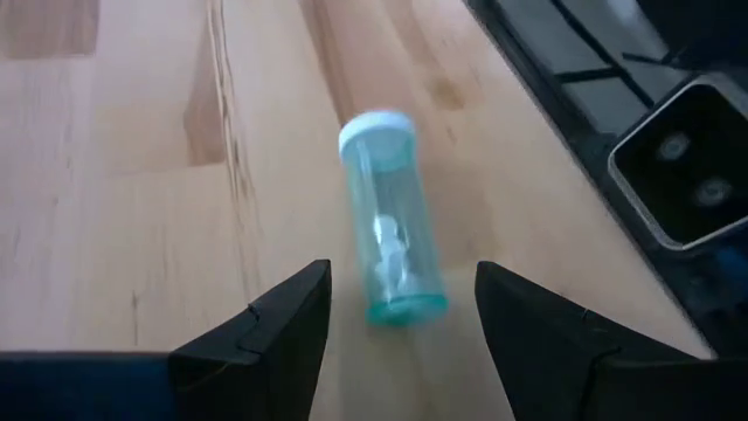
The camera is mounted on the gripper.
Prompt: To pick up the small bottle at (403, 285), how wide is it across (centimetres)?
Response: I'd put it at 2.3 centimetres.

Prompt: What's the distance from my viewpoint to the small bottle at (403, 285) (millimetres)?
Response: 107 millimetres.

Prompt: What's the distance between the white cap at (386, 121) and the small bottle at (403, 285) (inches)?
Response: Somewhere around 2.0 inches.

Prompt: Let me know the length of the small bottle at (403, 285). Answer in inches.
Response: 2.6 inches.

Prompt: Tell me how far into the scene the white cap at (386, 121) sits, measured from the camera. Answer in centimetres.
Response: About 12.1 centimetres.

